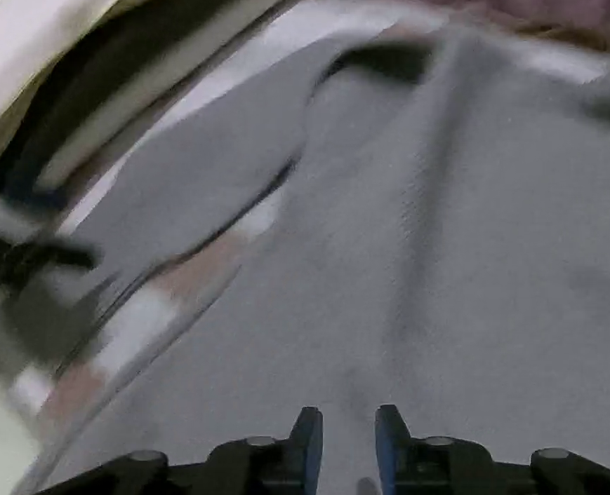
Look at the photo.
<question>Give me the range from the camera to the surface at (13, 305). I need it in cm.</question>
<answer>It's about 35.4 centimeters away.</answer>
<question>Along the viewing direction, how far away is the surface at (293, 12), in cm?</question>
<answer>About 51.5 centimeters.</answer>
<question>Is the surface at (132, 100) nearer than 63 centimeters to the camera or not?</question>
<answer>yes</answer>
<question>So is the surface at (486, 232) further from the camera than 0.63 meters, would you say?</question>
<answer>no</answer>
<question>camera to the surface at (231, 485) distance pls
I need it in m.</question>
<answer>Estimated at 0.077 meters.</answer>
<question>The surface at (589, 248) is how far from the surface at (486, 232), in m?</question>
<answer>Estimated: 0.062 meters.</answer>
